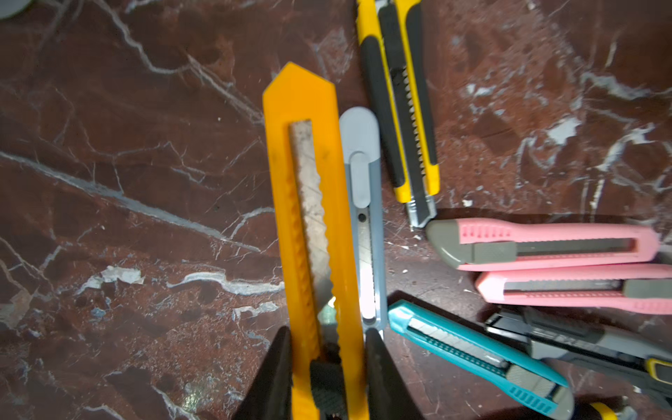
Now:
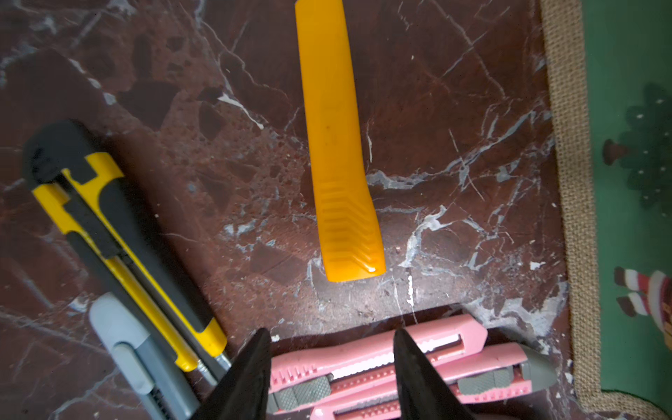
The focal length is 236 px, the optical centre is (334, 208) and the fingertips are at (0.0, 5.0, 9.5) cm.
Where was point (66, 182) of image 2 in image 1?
out of view
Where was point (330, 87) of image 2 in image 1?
out of view
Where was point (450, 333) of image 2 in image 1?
[630, 235]
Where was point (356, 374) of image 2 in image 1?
[538, 252]
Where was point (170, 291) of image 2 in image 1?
[423, 118]
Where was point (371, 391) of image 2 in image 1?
[547, 271]
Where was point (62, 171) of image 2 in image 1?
out of view
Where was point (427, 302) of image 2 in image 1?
[607, 209]
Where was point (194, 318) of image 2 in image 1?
[432, 150]
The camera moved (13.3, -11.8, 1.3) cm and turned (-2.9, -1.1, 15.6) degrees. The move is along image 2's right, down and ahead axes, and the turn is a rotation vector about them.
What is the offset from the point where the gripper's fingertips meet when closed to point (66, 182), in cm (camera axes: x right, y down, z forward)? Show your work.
Same point in image 1: out of view, so can't triangulate
Depth ≈ 12.1 cm
Right of the camera = (x - centre x) × depth / focal length = (66 - 334) × 12.1 / 236 = -13.7 cm
Down from the camera = (y - centre y) × depth / focal length = (182 - 208) × 12.1 / 236 = -1.3 cm
From the fingertips = (right, down, depth) - fingertips = (-13.7, -1.3, 12.1) - (0.0, 5.0, 9.5) = (-13.7, -6.3, 2.6) cm
If I closed now, would that point be between the fingertips? no
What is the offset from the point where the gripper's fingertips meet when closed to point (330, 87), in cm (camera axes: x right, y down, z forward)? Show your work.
Same point in image 1: out of view, so can't triangulate
Depth ≈ 11.1 cm
Right of the camera ≈ -0.2 cm
Down from the camera ≈ -5.4 cm
From the fingertips = (right, down, depth) - fingertips = (-0.2, -5.4, 11.1) - (0.0, 5.0, 9.5) = (-0.2, -10.4, 1.6) cm
If I closed now, would that point be between the fingertips? no
